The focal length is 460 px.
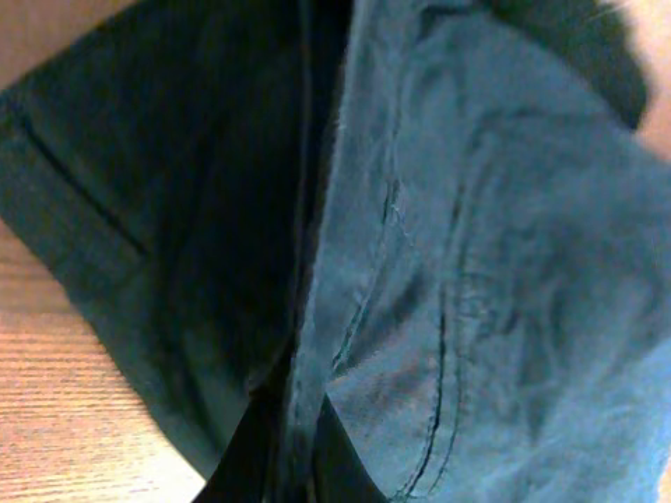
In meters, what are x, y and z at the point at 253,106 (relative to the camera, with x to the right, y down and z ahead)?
(-0.028, -0.049, 0.152)

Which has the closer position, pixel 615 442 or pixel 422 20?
pixel 422 20

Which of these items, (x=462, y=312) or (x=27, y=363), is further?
(x=462, y=312)

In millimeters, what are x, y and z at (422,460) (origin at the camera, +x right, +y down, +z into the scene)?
(44, 106, 234)

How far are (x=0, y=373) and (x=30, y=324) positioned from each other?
0.015 meters

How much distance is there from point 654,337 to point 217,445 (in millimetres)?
349

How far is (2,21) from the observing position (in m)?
0.118

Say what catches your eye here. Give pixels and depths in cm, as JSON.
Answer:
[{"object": "pinched fabric", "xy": [434, 239], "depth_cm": 21.4}]

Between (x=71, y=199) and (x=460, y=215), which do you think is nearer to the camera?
(x=71, y=199)

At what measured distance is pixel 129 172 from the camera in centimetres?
13.4

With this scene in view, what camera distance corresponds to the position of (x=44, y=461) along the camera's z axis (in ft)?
0.425

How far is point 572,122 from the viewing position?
10.57 inches

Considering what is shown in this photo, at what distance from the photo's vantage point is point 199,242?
149mm

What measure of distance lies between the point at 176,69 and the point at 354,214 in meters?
0.084

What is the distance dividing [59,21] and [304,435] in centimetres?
13.4

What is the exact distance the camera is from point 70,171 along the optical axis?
0.125 m

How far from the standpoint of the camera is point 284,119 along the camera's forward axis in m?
0.158

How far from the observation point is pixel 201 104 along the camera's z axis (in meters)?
0.143
